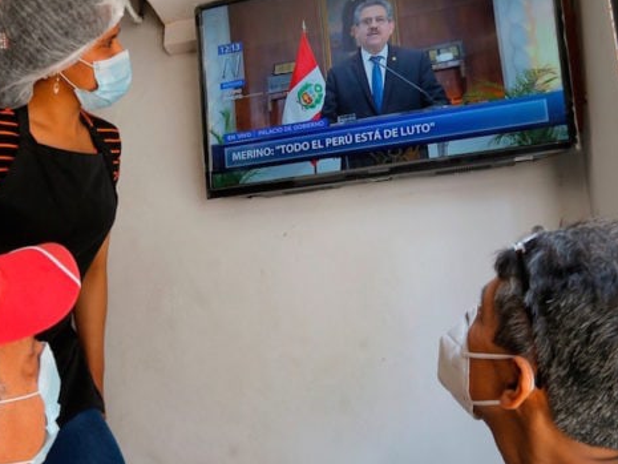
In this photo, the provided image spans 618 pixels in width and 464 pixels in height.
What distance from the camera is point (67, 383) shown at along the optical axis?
1580mm

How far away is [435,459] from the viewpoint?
1824mm

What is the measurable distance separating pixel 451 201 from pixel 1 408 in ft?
4.34

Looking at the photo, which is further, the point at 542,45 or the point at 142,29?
the point at 142,29

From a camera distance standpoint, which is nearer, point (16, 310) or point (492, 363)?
point (16, 310)

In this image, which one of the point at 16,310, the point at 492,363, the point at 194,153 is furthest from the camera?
the point at 194,153

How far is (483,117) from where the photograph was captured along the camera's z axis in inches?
69.9

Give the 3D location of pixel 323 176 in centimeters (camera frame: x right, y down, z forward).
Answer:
(4, -15, 188)

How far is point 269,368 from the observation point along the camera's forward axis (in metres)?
1.97

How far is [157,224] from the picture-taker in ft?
6.97

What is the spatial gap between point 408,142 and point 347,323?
1.66 feet

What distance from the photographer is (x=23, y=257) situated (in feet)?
3.12

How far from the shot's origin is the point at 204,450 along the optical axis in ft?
6.52

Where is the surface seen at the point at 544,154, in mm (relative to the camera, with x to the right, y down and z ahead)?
(553, -183, 1748)

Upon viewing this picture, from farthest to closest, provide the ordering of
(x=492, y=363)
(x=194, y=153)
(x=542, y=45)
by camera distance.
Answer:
1. (x=194, y=153)
2. (x=542, y=45)
3. (x=492, y=363)

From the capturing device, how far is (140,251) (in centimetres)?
213

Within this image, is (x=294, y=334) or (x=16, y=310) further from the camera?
(x=294, y=334)

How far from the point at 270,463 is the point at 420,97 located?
1.05 m

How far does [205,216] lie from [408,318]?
0.66 meters

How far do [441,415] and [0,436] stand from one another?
1228mm

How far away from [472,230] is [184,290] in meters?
0.83

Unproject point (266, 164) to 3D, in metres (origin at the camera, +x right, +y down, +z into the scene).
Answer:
(-0.12, -0.18, 1.92)

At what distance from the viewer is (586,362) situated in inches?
39.1
